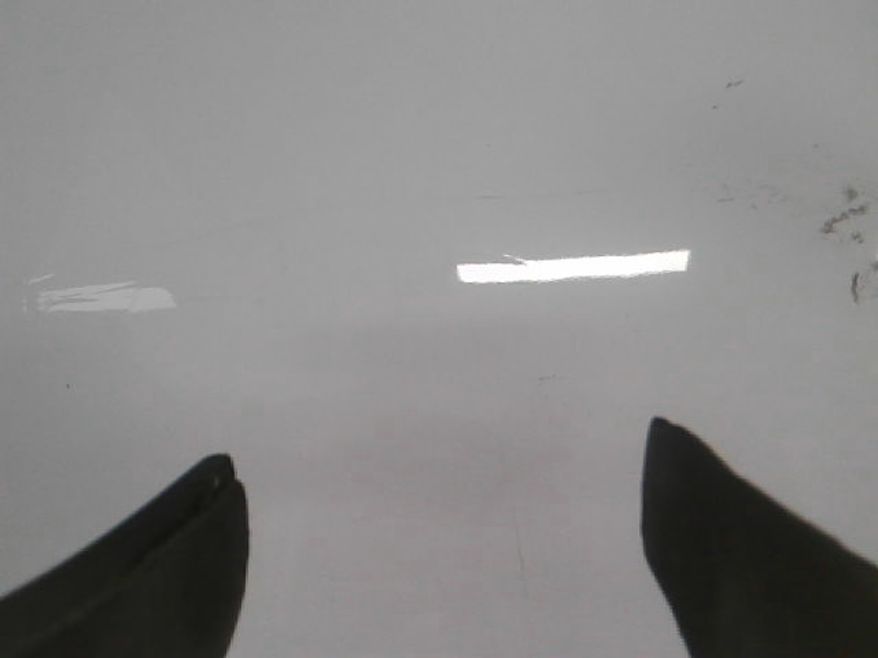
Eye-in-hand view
Query: From the wrist cam's point of view, where is the glossy pale grey whiteboard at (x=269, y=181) relative to the gripper's aim, horizontally and vertically? Use a full sentence.
Result: Relative to where the gripper currently aims, the glossy pale grey whiteboard lies 0.098 m left and 0.006 m up.
Query: Along the approach axis only, how far from the fingertips to the glossy pale grey whiteboard? Use a full sentence.
Result: The approach depth from the fingertips to the glossy pale grey whiteboard is about 0.285 m.
